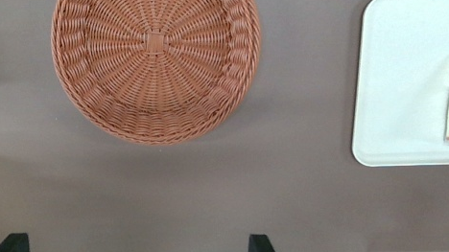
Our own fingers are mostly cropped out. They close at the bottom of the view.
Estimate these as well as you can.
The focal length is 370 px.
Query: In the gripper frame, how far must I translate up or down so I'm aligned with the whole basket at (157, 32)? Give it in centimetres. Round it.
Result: 12 centimetres up.
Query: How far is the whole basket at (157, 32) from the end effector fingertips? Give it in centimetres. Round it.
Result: 43 centimetres.
